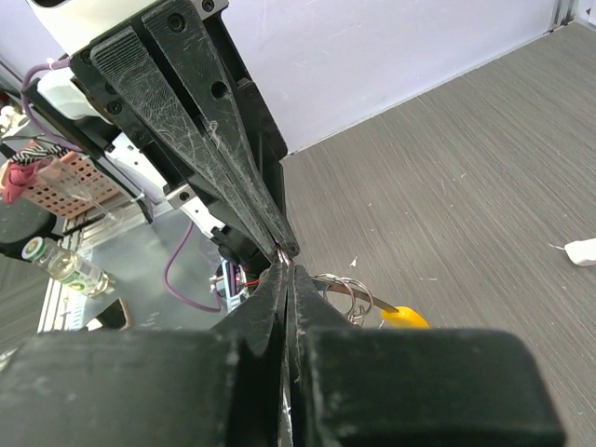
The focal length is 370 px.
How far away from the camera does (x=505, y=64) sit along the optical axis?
0.737 meters

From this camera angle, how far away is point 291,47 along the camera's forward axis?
0.708m

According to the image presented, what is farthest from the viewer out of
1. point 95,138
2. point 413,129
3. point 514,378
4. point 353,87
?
point 353,87

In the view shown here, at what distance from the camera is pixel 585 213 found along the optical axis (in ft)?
1.704

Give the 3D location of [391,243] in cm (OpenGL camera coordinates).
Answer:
(16.3, -2.6, -60.7)

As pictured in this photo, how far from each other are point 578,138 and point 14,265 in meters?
2.868

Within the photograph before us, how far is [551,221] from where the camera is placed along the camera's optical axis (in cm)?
53.2

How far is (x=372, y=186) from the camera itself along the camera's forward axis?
68.9 cm

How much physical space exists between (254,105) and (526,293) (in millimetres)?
473

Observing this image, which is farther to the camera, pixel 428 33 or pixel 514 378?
pixel 428 33

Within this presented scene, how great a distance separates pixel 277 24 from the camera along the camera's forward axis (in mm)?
671

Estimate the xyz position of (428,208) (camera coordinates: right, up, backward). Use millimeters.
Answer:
(230, 33, -618)

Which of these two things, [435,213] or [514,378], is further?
[435,213]

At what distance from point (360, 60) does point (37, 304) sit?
2118mm

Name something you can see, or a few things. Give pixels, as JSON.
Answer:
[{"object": "yellow key", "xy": [402, 318]}]

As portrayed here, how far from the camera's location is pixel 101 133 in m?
0.493

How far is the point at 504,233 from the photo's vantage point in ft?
1.795

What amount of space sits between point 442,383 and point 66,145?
804 millimetres
